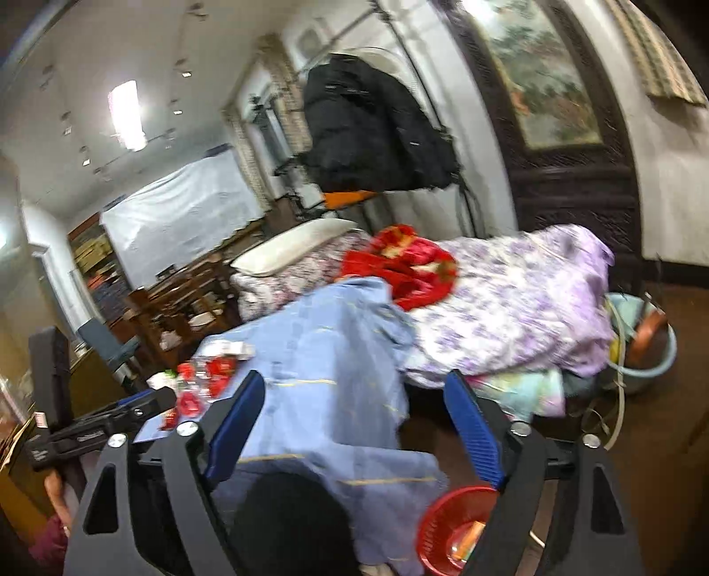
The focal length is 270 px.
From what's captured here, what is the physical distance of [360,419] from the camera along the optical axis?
16.90 inches

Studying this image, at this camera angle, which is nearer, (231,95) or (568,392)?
(568,392)

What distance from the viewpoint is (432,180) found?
1.017 m

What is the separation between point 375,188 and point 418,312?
0.588 meters

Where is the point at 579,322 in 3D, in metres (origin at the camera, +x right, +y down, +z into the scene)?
(0.380, 0.034, 0.350)

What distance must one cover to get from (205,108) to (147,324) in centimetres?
266.3

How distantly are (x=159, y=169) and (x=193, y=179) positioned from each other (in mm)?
553

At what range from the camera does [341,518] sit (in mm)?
265

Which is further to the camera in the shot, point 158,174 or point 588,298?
point 158,174

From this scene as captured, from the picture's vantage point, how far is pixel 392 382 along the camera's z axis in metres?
0.632

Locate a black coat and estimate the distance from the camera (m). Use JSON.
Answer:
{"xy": [372, 128], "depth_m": 0.943}

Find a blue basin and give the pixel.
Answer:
(643, 350)

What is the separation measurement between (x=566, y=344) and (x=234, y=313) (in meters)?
2.131

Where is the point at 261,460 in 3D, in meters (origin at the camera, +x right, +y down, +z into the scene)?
(-0.122, 0.204, 0.294)

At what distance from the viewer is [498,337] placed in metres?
0.487

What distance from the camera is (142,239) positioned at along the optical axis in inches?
98.93

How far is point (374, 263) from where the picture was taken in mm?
1222

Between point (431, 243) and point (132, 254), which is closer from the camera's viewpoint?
point (431, 243)

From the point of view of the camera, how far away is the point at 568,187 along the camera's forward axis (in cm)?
75.3
